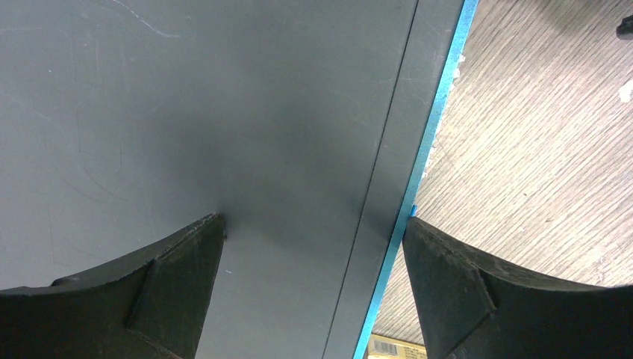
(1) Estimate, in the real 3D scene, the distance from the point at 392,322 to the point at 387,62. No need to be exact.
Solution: 166 mm
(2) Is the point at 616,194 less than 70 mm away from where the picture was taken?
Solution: no
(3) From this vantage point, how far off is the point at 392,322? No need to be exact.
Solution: 211 mm
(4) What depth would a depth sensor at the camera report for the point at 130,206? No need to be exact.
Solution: 153 mm
